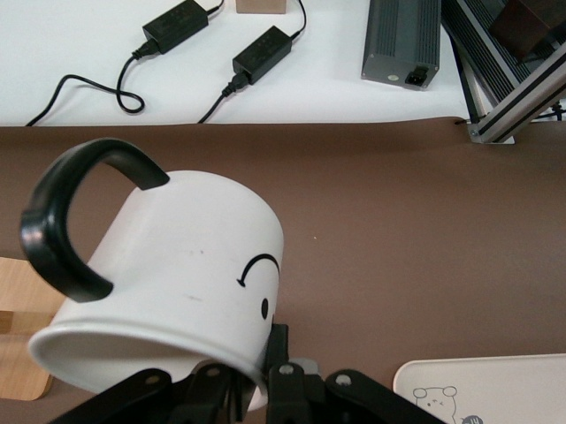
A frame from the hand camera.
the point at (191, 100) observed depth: 571 millimeters
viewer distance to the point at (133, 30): 606 millimeters
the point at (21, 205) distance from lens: 480 millimeters
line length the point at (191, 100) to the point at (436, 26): 448 millimeters
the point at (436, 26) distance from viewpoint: 600 millimeters
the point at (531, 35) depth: 581 millimeters
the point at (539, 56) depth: 604 millimeters
